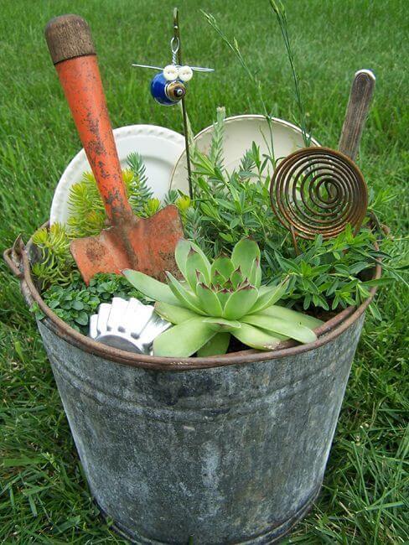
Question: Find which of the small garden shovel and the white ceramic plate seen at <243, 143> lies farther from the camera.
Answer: the white ceramic plate

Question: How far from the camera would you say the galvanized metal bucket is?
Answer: 72.1 cm

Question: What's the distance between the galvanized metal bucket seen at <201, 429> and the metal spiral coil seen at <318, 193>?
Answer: 22.0 cm

